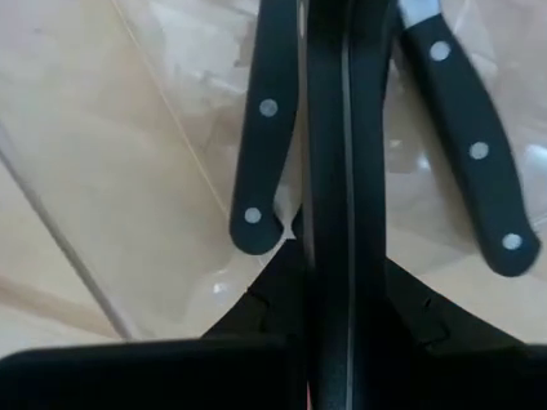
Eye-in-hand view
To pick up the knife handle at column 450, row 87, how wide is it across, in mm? roughly 21 millimetres
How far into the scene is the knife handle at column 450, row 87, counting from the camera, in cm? roughly 14.1 centimetres
